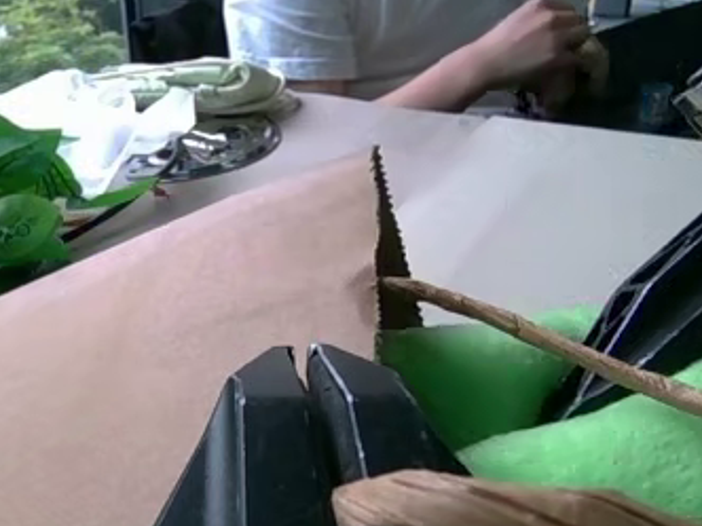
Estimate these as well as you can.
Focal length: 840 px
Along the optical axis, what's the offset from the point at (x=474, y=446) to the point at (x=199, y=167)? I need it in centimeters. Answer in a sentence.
Seen from the camera, the point at (x=199, y=167) lies further off than the point at (x=474, y=446) by about 53.5 cm.
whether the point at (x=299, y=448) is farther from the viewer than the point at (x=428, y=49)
Nope
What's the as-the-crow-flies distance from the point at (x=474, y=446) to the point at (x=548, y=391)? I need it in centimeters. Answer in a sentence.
From the point at (x=474, y=446) to the point at (x=548, y=391) it is 2.2 cm.
